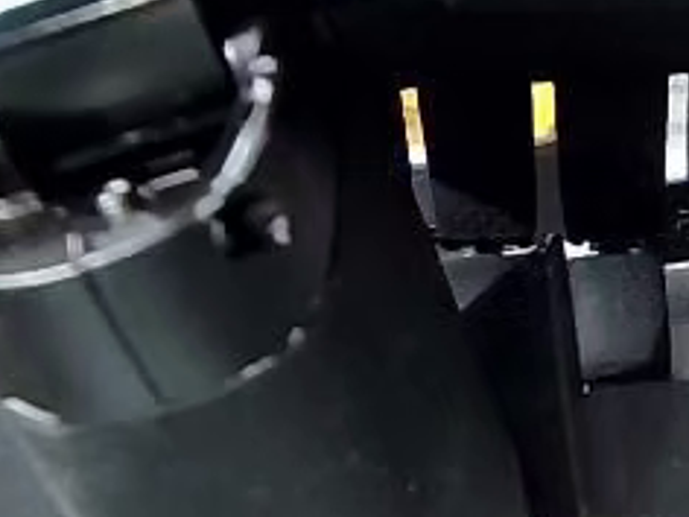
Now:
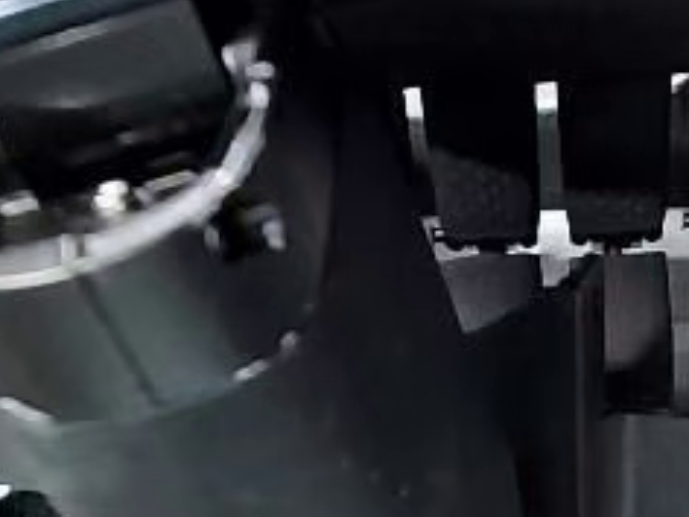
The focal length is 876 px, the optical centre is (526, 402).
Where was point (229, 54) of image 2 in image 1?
on the gripper
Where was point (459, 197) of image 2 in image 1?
moved
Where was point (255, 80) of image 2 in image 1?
on the gripper
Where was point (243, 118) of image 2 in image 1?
on the gripper
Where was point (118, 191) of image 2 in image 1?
on the gripper
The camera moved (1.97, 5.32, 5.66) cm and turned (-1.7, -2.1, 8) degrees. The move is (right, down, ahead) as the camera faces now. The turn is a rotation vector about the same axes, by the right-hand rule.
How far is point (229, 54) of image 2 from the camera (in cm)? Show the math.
Match in image 1: it moves with the camera, so can't triangulate
Estimated depth ≈ 5.2 cm
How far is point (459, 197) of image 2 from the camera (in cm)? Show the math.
Match in image 1: it moved, so can't triangulate
Estimated depth ≈ 10.5 cm
